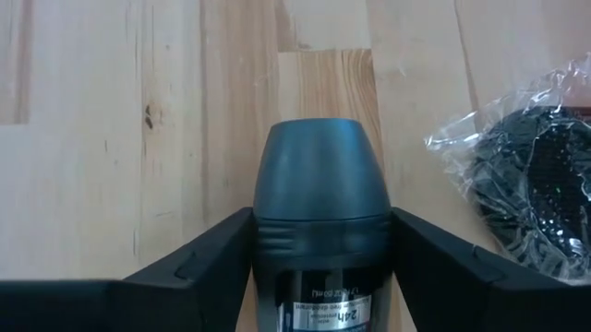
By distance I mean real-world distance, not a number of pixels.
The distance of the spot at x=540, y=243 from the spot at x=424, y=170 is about 6 cm.
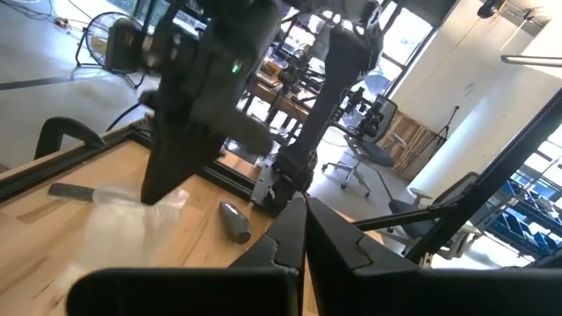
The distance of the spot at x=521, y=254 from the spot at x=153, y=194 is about 528 cm.
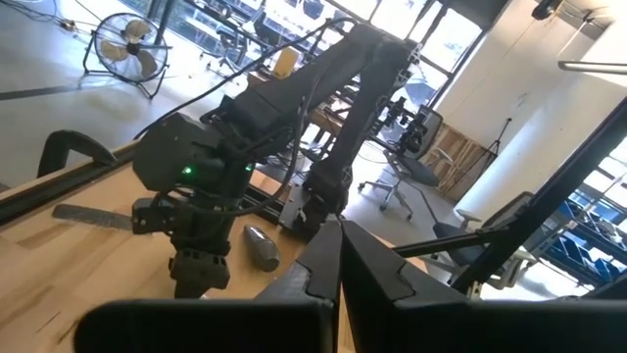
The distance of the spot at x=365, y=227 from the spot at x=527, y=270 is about 260 cm.
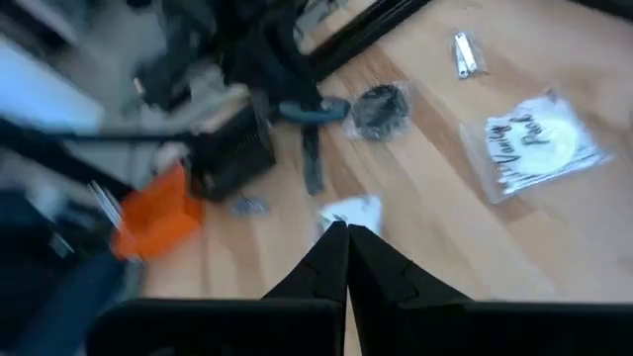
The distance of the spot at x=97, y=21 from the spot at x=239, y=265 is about 518 cm.
